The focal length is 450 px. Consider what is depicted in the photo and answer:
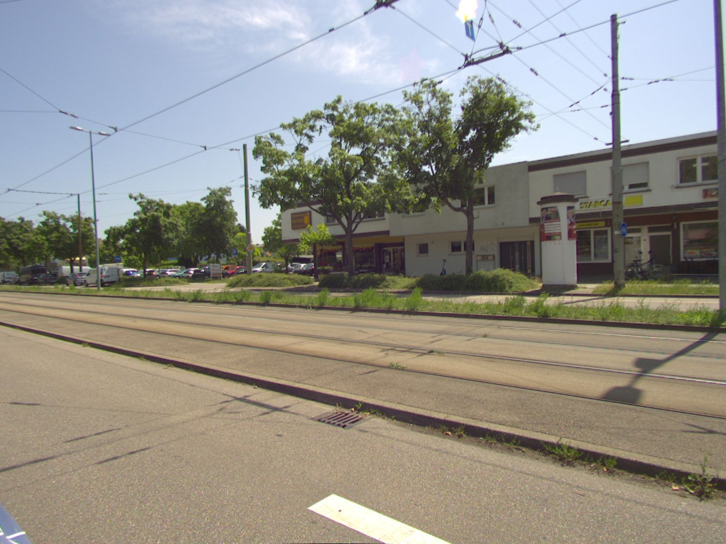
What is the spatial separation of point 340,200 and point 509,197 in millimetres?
10364

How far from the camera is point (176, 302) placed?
19.7 m

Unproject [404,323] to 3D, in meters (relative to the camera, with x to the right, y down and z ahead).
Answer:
(0.98, 1.21, 10.96)

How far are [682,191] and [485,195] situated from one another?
1006 cm

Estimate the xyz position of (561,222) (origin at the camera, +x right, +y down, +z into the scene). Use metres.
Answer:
(8.51, -2.06, 20.01)

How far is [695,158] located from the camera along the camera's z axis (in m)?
22.9

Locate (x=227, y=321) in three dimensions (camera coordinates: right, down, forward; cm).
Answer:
(-380, 135, 1248)

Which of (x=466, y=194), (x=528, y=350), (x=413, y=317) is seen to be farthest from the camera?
(x=466, y=194)

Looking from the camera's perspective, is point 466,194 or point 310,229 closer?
point 466,194

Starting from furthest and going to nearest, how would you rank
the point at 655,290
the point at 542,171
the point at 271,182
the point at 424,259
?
the point at 424,259 → the point at 542,171 → the point at 271,182 → the point at 655,290

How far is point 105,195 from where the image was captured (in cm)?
2522

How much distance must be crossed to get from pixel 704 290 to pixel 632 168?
30.4ft

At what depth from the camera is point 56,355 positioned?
8501 millimetres

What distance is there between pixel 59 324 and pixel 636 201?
26.3m

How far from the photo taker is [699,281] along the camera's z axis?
827 inches

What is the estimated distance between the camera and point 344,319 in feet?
39.7

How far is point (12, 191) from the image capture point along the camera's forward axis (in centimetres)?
2133

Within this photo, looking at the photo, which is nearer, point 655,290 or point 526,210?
point 655,290

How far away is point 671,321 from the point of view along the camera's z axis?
29.6ft

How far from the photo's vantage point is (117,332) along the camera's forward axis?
1097 cm

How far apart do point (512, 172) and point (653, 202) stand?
7.44 m

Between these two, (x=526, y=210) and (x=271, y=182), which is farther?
(x=526, y=210)

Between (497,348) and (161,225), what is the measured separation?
41427 millimetres
